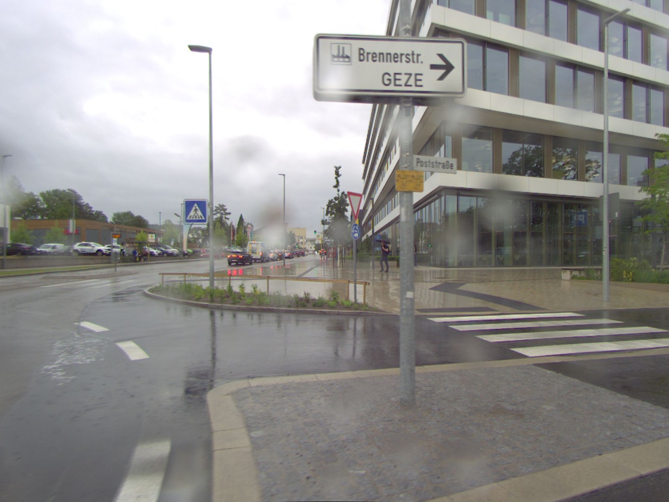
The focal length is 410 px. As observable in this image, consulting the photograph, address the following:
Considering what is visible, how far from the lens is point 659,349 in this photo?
19.4 feet

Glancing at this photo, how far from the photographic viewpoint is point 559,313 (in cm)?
911

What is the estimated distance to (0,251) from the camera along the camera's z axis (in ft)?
99.8

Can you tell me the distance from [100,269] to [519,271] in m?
21.6

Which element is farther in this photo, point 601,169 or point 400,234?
point 601,169

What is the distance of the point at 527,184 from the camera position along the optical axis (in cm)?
2917

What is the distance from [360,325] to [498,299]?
3.85 meters

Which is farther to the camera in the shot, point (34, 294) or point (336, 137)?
point (34, 294)

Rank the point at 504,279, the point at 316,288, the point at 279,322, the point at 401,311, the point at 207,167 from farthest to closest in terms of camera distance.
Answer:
1. the point at 504,279
2. the point at 207,167
3. the point at 316,288
4. the point at 279,322
5. the point at 401,311

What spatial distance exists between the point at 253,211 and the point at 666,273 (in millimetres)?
15500

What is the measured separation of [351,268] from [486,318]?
12.3 feet

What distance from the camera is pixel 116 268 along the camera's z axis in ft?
77.8

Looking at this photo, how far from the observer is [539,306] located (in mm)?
10199

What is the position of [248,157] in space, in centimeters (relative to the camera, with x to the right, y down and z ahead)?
(-298, -313, 1429)

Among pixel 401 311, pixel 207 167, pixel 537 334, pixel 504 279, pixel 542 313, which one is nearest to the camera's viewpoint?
pixel 401 311

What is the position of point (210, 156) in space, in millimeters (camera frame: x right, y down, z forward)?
(-4198, -3064, 13906)

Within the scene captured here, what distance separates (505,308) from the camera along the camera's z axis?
977 cm

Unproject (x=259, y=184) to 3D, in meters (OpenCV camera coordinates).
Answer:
(-2.66, -2.24, 14.48)

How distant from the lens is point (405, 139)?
4.09m

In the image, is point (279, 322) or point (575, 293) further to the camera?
point (575, 293)

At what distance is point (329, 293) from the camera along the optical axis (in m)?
11.8

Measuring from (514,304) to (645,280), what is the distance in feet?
28.2

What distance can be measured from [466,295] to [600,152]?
19.3 feet
